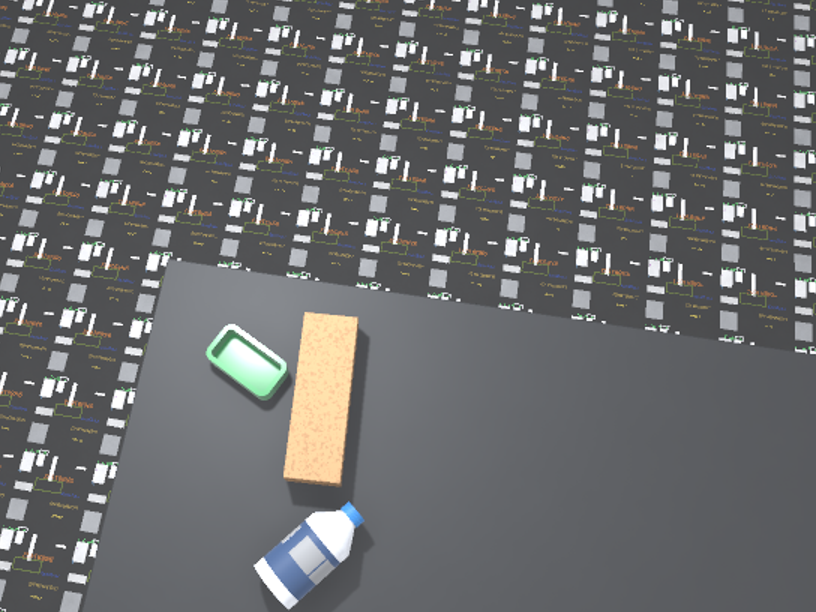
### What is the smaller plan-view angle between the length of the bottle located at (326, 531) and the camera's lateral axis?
42 deg

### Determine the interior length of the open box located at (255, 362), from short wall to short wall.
0.09 metres

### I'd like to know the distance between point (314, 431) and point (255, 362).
0.13 metres

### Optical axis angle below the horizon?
73 deg

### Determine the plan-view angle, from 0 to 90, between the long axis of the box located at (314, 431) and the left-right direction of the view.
85 deg

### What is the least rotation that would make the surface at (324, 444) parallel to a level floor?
0 deg

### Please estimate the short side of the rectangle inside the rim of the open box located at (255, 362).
0.04 metres

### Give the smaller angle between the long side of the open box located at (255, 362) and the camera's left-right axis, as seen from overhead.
35 deg

